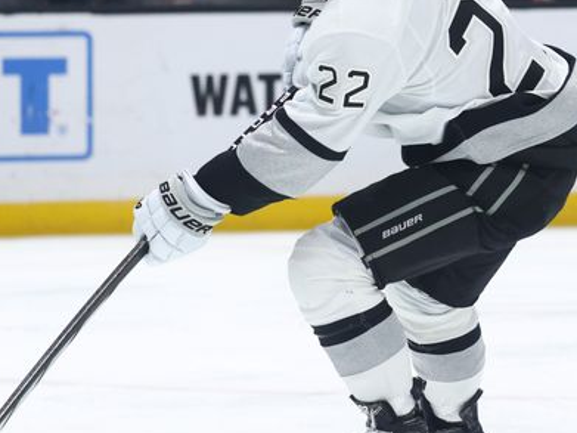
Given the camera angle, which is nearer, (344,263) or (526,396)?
(344,263)

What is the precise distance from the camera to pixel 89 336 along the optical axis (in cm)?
1004

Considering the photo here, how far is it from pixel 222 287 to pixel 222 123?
2970 millimetres

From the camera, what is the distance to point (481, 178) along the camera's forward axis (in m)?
6.20

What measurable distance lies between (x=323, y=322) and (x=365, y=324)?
66 mm

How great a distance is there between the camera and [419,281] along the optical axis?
645 cm

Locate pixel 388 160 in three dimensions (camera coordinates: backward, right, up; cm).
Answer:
(-1479, 38, 21)

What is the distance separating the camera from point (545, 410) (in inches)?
315

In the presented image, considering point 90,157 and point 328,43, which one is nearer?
point 328,43

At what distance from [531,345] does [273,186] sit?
390 centimetres

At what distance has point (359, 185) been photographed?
14.9m

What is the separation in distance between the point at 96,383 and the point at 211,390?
337 millimetres

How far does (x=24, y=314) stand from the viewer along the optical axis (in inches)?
428

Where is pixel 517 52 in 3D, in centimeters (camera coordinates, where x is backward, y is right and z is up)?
(-616, 36, 26)

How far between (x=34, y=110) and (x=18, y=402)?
857 cm

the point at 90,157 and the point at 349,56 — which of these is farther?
the point at 90,157

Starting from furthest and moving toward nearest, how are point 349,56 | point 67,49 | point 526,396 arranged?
point 67,49 > point 526,396 > point 349,56

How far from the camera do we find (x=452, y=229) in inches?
241

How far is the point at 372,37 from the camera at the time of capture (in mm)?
5719

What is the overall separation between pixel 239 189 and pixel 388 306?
1.52ft

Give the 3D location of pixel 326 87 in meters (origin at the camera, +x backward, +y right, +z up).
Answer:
(-5.72, 0.06, 0.19)

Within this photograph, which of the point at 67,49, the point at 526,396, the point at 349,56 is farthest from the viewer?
the point at 67,49

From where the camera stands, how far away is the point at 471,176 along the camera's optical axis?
6204 millimetres
